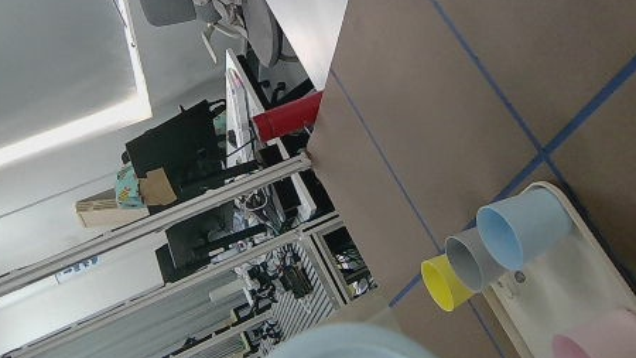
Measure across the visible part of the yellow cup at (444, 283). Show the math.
Physical span ≈ 7.7 cm
Edge pixels: (427, 261), (460, 305)
Span in the image = √((460 − 427)² + (305 − 261)²) = 55 px
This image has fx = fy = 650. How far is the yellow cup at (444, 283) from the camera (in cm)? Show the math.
Distance from the camera = focal length × physical span ÷ span in the image = 650 × 7.7 ÷ 55 = 91.0 cm
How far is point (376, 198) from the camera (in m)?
1.278
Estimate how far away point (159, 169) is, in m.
2.355
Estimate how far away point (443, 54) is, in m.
0.874
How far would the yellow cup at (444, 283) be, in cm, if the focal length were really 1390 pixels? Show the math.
Distance from the camera = focal length × physical span ÷ span in the image = 1390 × 7.7 ÷ 55 = 194.6 cm
